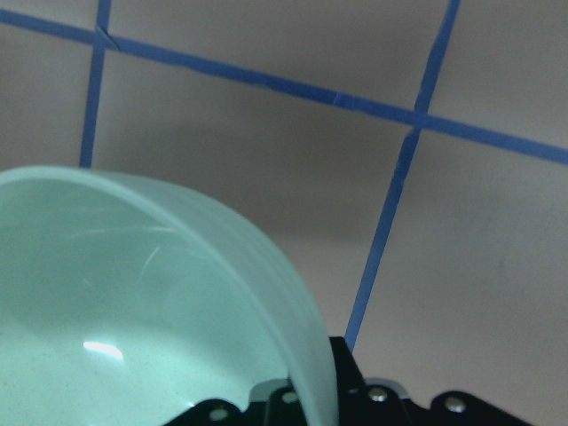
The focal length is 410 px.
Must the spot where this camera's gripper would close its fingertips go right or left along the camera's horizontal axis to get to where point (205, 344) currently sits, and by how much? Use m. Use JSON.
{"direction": "left", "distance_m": 0.049}

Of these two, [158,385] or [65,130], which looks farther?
[65,130]

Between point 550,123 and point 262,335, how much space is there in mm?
261

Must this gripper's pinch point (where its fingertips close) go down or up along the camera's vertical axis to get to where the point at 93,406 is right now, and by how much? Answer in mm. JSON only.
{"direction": "down", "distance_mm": 29}

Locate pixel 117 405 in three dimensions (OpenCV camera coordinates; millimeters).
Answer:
(-78, 88, 187)

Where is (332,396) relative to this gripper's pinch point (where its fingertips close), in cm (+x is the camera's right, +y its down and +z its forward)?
(0.1, -0.4, -3.9)

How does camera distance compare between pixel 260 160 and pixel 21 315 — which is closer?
pixel 21 315

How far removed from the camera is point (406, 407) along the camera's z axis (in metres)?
0.110

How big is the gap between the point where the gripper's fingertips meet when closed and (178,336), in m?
0.068

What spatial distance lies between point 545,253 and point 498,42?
0.523 feet

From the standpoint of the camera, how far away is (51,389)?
17.9 centimetres

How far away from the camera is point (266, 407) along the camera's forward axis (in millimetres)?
110

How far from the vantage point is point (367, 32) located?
0.295m

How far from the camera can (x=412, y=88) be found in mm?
298

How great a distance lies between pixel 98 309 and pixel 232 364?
6.5 cm

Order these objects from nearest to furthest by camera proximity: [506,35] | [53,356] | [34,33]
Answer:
[53,356] < [506,35] < [34,33]

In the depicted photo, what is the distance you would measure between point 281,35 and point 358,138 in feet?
0.308

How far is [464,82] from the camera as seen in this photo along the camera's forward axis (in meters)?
0.296

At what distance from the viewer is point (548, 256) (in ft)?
1.016

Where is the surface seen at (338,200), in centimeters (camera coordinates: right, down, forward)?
(3.9, -0.9, 31.8)

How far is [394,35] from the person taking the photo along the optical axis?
0.964ft

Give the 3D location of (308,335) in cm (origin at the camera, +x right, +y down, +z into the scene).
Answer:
(0.7, 3.9, 13.2)

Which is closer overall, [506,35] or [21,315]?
[21,315]

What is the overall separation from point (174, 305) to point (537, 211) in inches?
10.56

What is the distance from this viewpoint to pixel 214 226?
0.466 feet

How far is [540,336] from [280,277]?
0.907 ft

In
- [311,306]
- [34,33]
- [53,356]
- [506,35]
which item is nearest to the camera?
[311,306]
